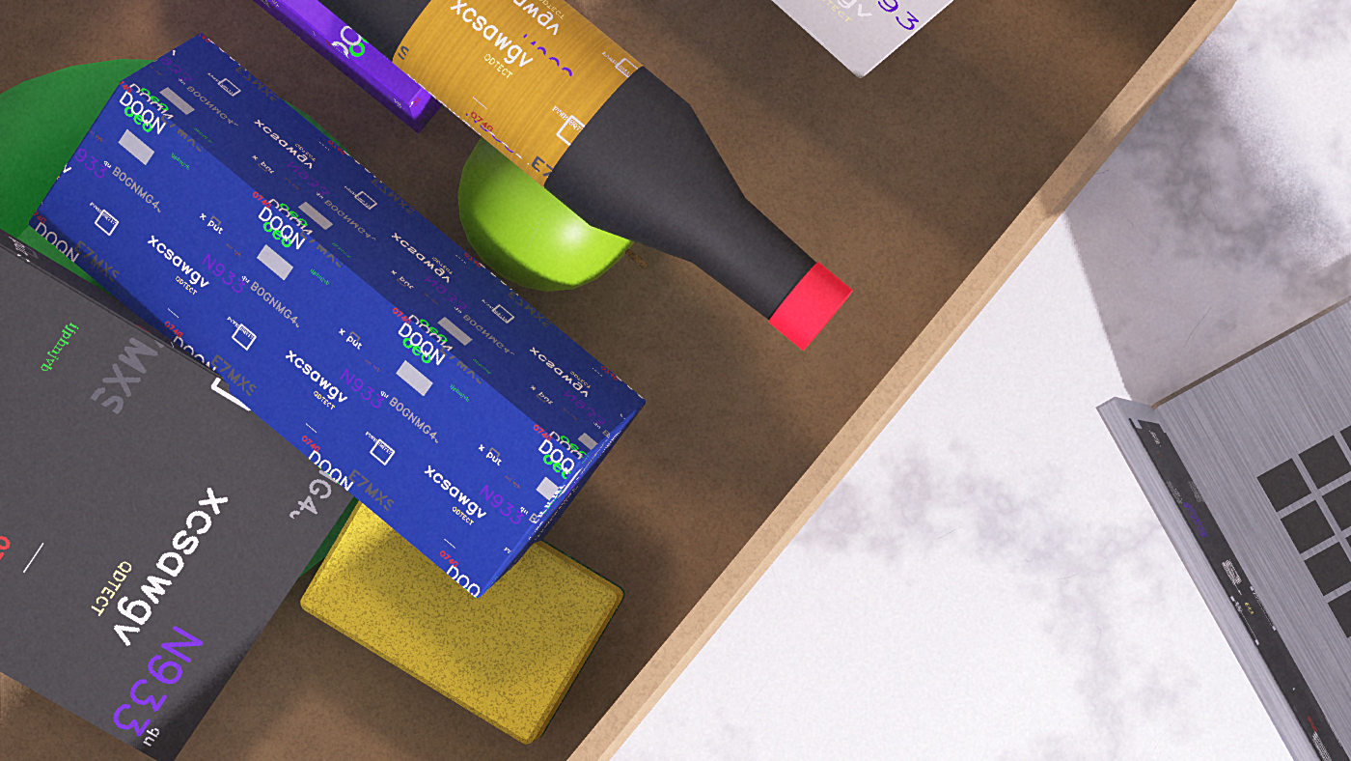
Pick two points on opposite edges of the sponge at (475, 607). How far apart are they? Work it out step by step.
Real size ≈ 10.8 cm
Opposite edges: (343, 527), (580, 670)
Apparent size = √((580 - 343)² + (670 - 527)²) = 277 px
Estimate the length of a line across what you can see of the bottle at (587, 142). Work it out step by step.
Real size ≈ 5.9 cm
Opposite edges: (548, 190), (648, 70)
Apparent size = √((648 - 548)² + (190 - 70)²) = 156 px
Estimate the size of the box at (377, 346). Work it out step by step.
Real size ≈ 23.3 cm
Opposite edges: (98, 116), (569, 505)
Apparent size = √((569 - 98)² + (505 - 116)²) = 611 px
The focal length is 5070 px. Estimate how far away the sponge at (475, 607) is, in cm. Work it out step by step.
Depth = focal length · real size / apparent size = 5070 · 10.8 / 277 = 197.7 cm
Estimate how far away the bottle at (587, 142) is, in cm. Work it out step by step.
Depth = focal length · real size / apparent size = 5070 · 5.9 / 156 = 191.8 cm
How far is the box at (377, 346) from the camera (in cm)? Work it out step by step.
Depth = focal length · real size / apparent size = 5070 · 23.3 / 611 = 193.3 cm
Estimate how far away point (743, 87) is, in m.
2.045
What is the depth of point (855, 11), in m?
1.947
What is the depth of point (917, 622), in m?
2.025
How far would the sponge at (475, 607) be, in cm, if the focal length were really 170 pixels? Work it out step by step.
Depth = focal length · real size / apparent size = 170 · 10.8 / 277 = 6.6 cm
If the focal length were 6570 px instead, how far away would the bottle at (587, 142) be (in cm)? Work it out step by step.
Depth = focal length · real size / apparent size = 6570 · 5.9 / 156 = 248.5 cm
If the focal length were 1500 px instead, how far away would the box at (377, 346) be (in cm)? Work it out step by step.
Depth = focal length · real size / apparent size = 1500 · 23.3 / 611 = 57.2 cm
